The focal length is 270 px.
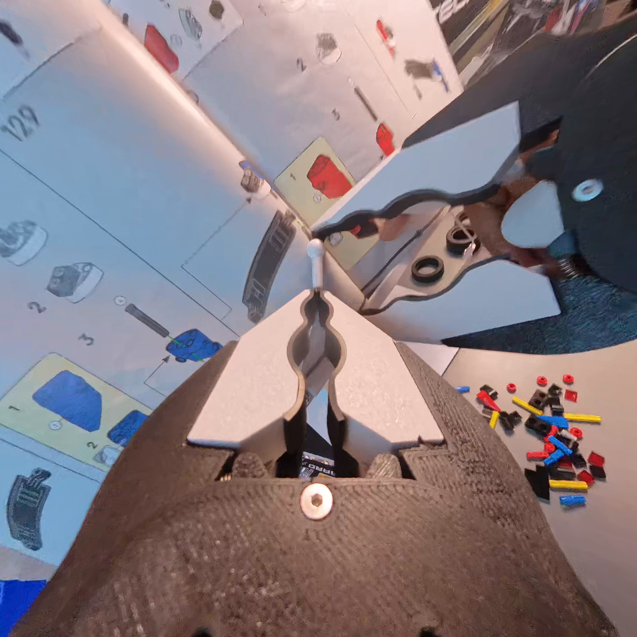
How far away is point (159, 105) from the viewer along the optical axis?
0.11m

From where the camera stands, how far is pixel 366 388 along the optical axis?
78mm

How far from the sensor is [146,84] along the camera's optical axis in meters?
0.11

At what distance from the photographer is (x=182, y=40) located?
12.8cm

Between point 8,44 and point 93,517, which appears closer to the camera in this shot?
point 93,517

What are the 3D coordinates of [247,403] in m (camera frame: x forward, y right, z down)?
(0.073, -0.019, 0.023)

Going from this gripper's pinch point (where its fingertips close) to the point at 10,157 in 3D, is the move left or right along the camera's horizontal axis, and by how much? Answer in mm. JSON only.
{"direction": "left", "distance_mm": 110}

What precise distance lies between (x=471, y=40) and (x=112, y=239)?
1.374 ft

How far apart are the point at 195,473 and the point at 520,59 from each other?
154 mm

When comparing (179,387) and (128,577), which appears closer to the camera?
(128,577)

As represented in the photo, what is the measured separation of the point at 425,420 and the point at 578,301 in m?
0.07

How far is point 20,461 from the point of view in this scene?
4.46 inches

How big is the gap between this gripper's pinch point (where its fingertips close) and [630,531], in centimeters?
27.5

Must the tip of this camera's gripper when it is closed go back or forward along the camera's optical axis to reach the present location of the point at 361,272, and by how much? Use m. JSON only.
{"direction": "forward", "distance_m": 0.029}

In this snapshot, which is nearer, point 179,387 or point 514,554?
point 514,554

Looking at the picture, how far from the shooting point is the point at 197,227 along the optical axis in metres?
0.12

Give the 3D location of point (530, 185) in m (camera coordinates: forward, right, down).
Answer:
(0.116, 0.091, -0.058)

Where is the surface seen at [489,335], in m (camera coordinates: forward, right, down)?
(0.105, 0.067, 0.007)

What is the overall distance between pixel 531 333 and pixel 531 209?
50 millimetres

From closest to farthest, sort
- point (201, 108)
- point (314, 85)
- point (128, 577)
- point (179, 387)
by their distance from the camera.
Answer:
point (128, 577)
point (179, 387)
point (201, 108)
point (314, 85)

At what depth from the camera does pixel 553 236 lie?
0.10 m

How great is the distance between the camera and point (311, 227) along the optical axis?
5.96 inches

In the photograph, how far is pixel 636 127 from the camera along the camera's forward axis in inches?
2.89

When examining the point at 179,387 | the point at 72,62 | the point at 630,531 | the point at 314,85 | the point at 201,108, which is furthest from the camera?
the point at 630,531

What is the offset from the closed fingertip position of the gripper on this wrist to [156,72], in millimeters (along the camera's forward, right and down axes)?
(-39, -69, -90)

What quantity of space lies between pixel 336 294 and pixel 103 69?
136mm

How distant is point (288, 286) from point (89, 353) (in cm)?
9.4
